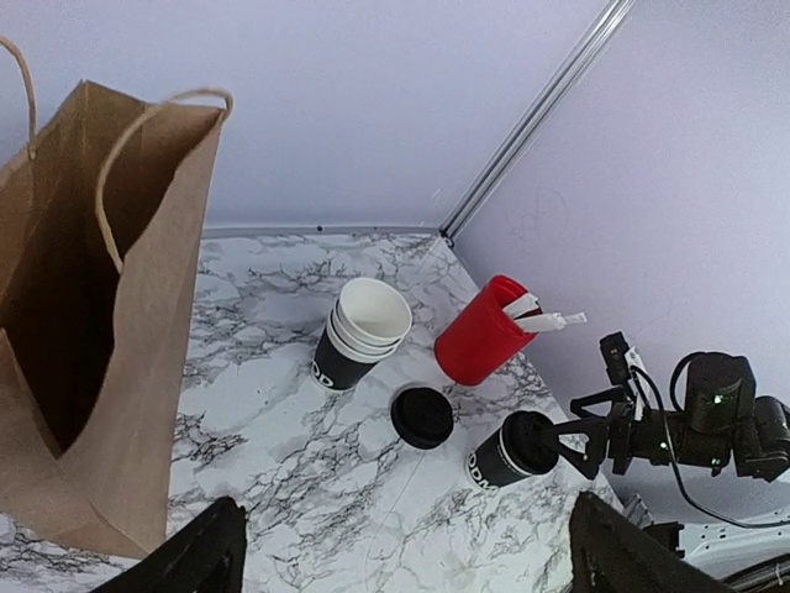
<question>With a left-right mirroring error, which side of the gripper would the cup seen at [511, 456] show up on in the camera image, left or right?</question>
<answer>left</answer>
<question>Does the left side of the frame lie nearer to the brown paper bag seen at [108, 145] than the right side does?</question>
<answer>yes</answer>
